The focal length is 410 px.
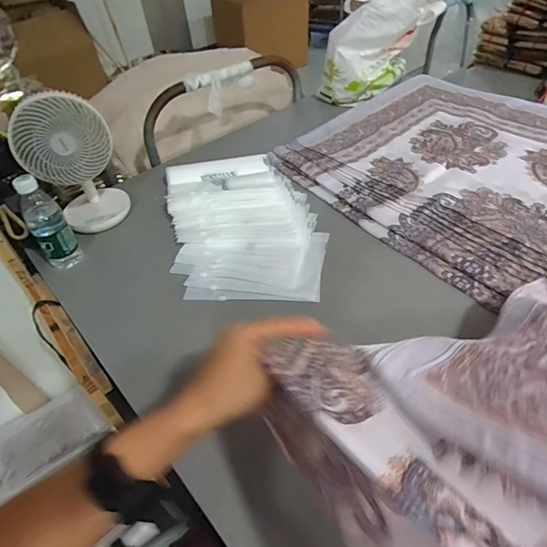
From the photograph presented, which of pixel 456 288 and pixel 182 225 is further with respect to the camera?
pixel 182 225

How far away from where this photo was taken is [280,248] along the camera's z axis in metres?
0.730

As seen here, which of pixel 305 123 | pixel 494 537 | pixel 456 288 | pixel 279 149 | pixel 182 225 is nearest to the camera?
pixel 494 537

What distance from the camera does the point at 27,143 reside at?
2.212ft

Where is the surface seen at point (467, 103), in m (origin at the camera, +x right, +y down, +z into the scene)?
(0.501, -0.439, 1.033)

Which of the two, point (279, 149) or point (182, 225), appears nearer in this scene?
point (182, 225)

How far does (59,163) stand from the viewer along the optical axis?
27.82 inches

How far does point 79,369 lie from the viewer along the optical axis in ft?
1.977

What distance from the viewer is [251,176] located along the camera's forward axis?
36.13 inches

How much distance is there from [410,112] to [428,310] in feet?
2.056

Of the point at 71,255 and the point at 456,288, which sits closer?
the point at 456,288

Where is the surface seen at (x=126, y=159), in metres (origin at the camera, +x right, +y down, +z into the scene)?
(-0.450, -0.347, 1.238)

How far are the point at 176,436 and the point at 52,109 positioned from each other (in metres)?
0.598

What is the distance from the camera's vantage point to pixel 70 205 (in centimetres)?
87.7

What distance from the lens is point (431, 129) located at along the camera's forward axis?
3.143 feet

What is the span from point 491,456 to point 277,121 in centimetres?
104.9

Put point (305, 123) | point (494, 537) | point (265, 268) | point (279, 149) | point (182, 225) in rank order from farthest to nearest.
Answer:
point (305, 123) > point (279, 149) > point (182, 225) > point (265, 268) > point (494, 537)

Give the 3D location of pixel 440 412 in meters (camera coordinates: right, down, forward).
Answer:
(0.153, 0.127, 0.373)

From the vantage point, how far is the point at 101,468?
354 millimetres

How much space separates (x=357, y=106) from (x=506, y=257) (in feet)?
2.031

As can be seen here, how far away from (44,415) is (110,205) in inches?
19.52

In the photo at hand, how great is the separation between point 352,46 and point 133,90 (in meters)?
0.644

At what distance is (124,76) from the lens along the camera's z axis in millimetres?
1227
